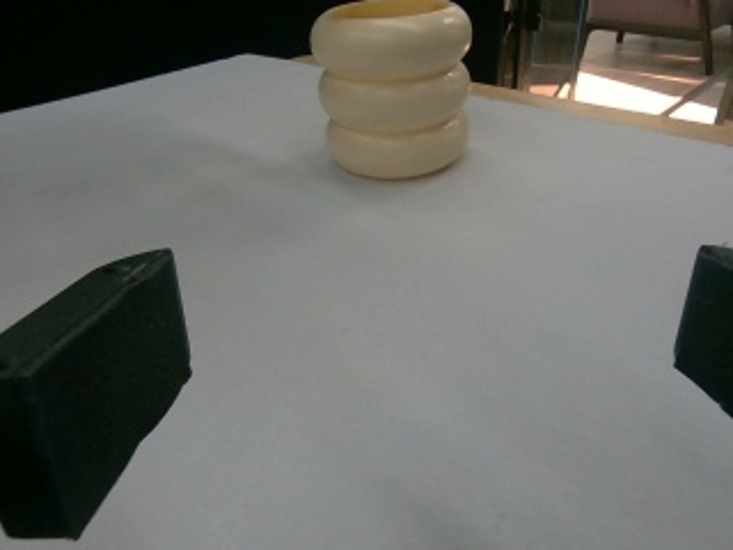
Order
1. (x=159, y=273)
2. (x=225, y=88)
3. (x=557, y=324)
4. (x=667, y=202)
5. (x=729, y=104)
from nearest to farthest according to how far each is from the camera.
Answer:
(x=159, y=273), (x=557, y=324), (x=667, y=202), (x=225, y=88), (x=729, y=104)

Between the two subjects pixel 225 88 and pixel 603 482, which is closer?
pixel 603 482

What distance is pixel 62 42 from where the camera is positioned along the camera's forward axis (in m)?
0.735

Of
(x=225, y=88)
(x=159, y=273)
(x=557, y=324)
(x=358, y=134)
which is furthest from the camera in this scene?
(x=225, y=88)

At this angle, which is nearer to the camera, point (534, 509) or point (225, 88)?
point (534, 509)

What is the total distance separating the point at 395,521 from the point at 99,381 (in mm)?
109

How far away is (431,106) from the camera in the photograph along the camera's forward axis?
1.009 feet

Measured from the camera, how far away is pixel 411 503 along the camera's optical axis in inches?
6.00

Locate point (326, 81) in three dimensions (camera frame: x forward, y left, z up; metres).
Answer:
(0.325, 0.025, 0.126)

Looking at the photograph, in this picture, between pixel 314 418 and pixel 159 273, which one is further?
pixel 314 418

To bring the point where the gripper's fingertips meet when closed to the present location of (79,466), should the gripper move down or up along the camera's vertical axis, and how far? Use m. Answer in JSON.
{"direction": "down", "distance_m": 0.018}

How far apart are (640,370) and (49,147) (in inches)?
19.06

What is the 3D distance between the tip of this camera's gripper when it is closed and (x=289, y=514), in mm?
88

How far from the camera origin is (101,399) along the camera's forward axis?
6.9 centimetres

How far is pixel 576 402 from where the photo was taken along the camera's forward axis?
0.577ft

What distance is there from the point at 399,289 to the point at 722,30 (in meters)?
4.037

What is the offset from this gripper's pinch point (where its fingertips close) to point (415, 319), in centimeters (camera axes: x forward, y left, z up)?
(11.0, -0.7, -1.3)

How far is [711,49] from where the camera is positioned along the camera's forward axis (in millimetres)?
2865

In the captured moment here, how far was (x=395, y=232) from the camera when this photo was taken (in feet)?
0.933

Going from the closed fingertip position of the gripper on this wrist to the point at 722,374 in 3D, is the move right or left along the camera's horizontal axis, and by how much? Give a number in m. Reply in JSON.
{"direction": "right", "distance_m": 0.039}

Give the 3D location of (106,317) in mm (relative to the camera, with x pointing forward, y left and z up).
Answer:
(70, 35, -6)

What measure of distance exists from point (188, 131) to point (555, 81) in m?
1.790

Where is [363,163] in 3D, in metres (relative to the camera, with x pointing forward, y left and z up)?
(0.332, 0.002, 0.074)

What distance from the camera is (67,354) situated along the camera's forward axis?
0.206ft

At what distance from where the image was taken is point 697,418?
165 mm

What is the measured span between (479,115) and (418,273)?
24.3 cm

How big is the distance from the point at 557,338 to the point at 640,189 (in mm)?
156
